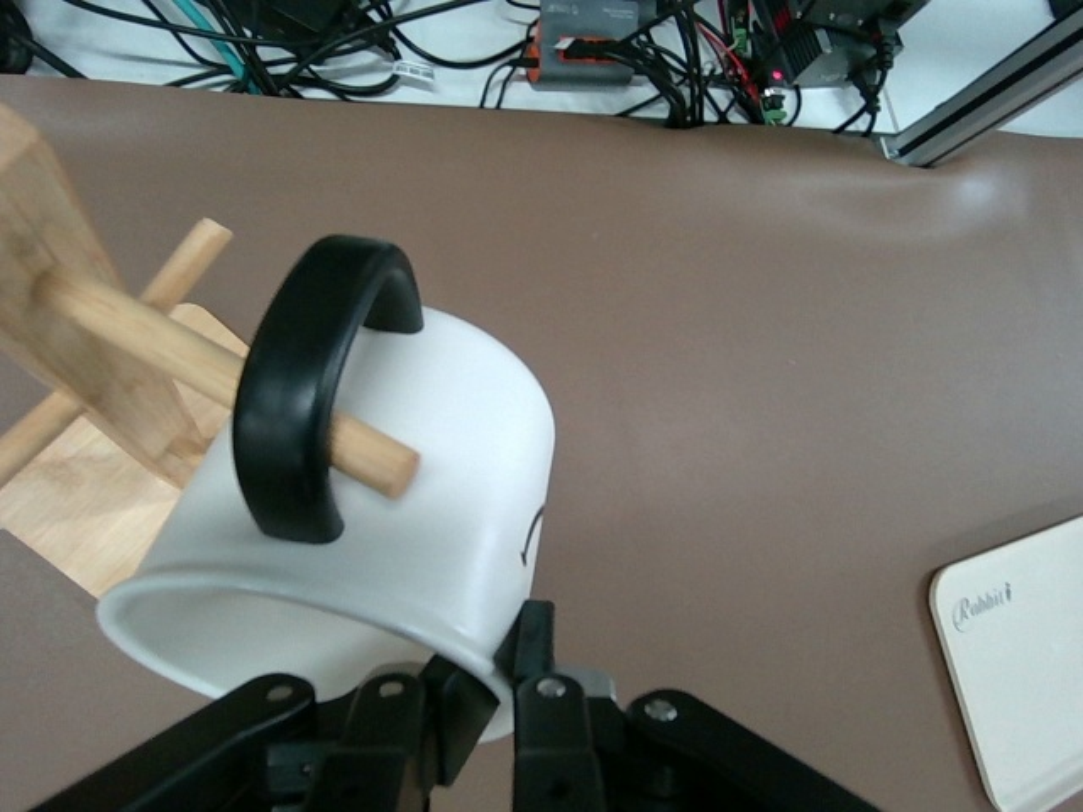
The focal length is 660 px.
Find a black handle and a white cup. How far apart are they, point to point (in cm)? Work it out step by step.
Black handle: at (351, 279), depth ≈ 12.3 cm
White cup: at (427, 576), depth ≈ 13.9 cm
Difference in the image plane ≈ 6.1 cm
Depth difference = 13.9 - 12.3 = 1.6 cm
Straight-line distance = sqrt(difference in the image plane^2 + depth difference^2) = sqrt(6.1^2 + 1.6^2) = 6.3 cm
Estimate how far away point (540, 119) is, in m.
0.553
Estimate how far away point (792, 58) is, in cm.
65.9
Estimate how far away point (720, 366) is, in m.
0.564
